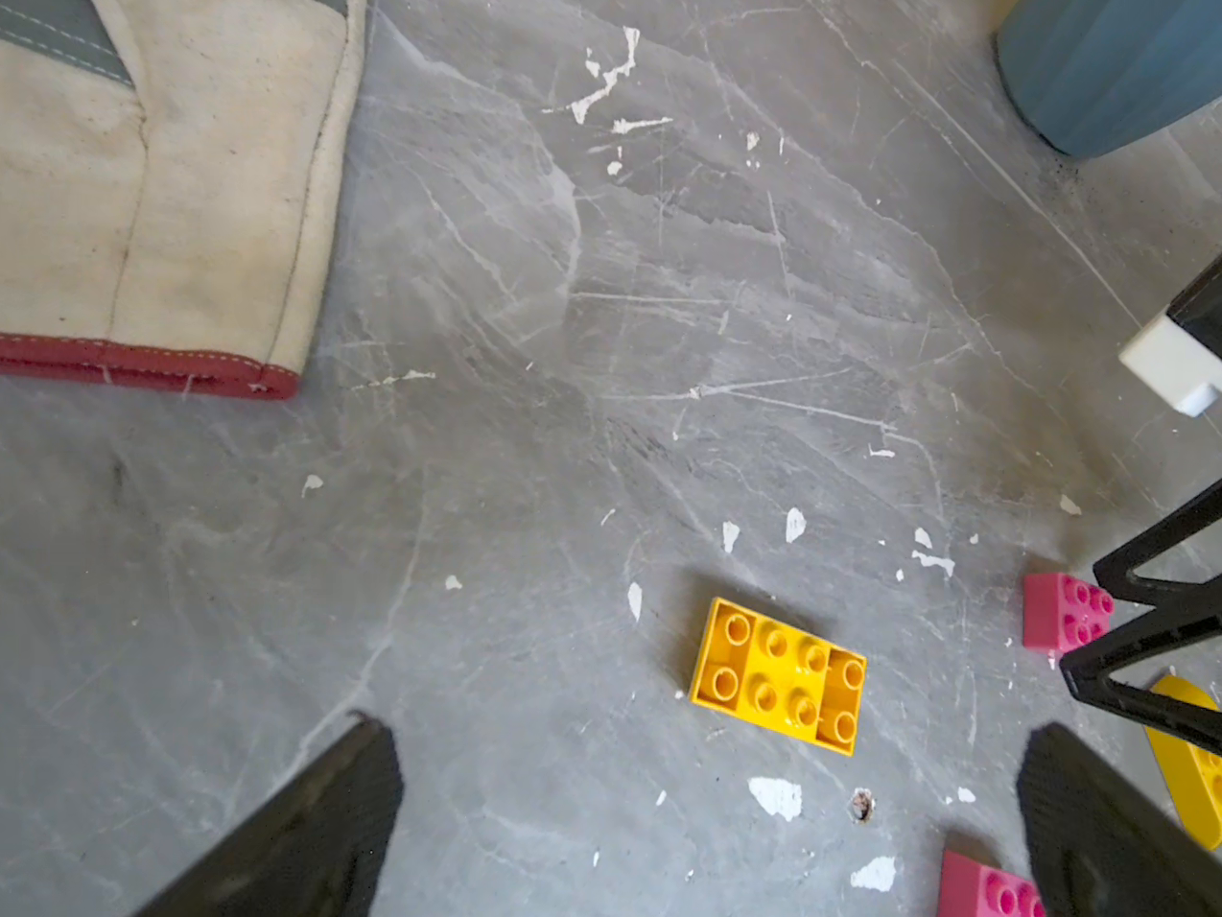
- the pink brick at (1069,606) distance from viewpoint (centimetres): 28.8
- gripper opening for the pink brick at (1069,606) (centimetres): 4.1
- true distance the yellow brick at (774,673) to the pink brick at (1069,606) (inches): 6.2
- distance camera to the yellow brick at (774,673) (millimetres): 216
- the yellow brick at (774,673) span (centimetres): 6.0
